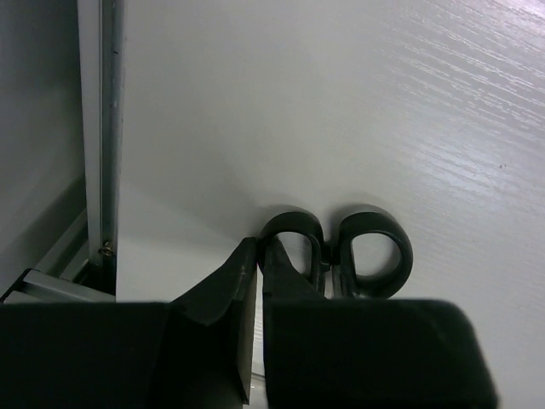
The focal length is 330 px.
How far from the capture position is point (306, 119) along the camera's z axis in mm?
110

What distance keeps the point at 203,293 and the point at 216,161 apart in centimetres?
5.8

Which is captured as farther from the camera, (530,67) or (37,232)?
(37,232)

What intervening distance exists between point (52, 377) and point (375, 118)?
102 mm

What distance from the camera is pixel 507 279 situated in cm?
14.4

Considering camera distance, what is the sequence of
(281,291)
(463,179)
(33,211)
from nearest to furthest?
(281,291) → (463,179) → (33,211)

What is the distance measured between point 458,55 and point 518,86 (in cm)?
2.0

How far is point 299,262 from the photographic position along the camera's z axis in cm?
15.7

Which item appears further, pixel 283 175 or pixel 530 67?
pixel 283 175

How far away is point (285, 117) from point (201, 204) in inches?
2.21

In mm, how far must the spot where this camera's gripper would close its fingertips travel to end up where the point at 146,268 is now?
75

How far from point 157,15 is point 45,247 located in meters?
0.238

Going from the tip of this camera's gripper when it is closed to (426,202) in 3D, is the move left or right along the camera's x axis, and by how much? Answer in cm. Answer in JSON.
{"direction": "right", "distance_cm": 6.3}

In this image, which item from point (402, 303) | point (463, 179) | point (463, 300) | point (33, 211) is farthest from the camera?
point (33, 211)

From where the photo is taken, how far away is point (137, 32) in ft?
0.325

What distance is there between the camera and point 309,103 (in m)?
0.106

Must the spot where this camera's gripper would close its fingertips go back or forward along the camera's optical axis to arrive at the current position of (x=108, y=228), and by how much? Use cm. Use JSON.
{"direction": "forward", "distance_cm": 9.5}

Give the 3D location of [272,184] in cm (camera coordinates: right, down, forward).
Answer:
(-0.1, -1.0, 13.0)

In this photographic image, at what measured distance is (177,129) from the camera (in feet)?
0.393

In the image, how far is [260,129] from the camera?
0.115 metres

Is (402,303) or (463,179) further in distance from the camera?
(463,179)

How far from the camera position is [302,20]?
3.57 inches

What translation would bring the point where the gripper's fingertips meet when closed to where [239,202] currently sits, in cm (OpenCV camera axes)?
(-0.9, -1.9, -1.0)

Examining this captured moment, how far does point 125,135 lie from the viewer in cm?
12.5

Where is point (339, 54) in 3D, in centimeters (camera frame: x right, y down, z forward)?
(1.9, -4.4, 9.5)

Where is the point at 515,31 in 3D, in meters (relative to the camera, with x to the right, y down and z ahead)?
(0.062, -0.046, 0.084)

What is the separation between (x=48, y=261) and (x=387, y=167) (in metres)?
0.261
